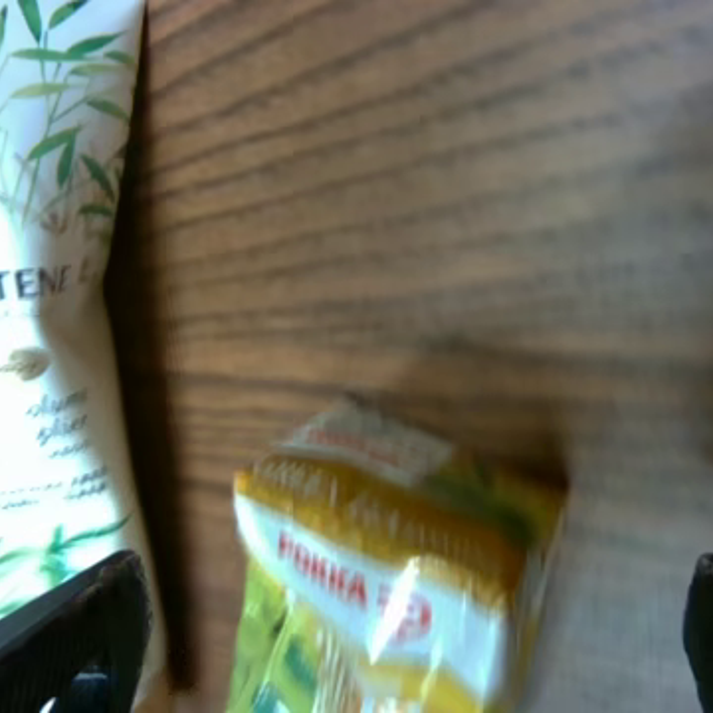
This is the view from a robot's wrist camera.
What's the horizontal offset of the packet at [401, 533] from the tool tip in this view, in millimeters?
Left by 2 mm.
